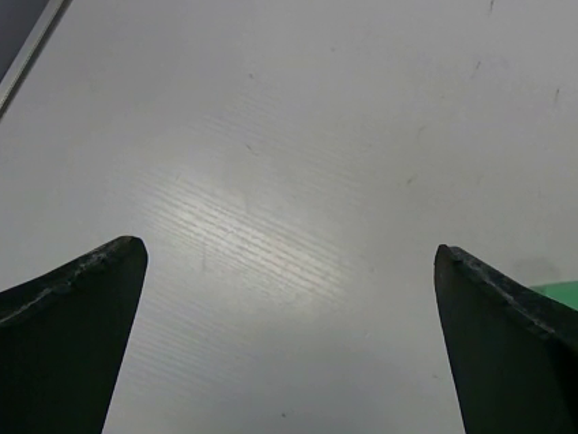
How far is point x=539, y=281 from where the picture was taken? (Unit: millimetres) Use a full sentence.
The depth of point x=539, y=281 is 372 millimetres.
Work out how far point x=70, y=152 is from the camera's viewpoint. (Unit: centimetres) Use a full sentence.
Point x=70, y=152 lies at roughly 38.4 centimetres from the camera.
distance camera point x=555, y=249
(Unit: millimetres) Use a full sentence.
Point x=555, y=249 has a depth from the camera of 375 millimetres.
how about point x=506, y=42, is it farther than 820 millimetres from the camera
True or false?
False
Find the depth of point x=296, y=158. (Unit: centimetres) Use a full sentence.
The range from the camera to point x=296, y=158 is 38.4 centimetres.
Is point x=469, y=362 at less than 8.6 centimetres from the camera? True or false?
False
